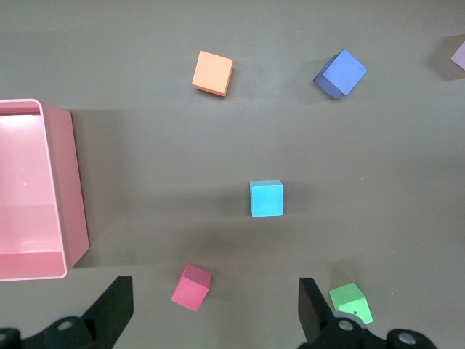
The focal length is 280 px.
<question>If the image were flipped top to bottom before planning, on which side, left or right, would the pink bin near column 44, row 238 appear?</question>
<answer>Left</answer>
<question>Which direction, right or left, in the image should the pink-red cube near column 192, row 286 be carried to place it onto the blue block near column 343, row 72?</question>
<answer>Right</answer>
<question>Reading this image like a line of English text, which would you reach first, the pink-red cube near column 192, row 286 or the blue block near column 343, row 72?</question>
<answer>The pink-red cube</answer>
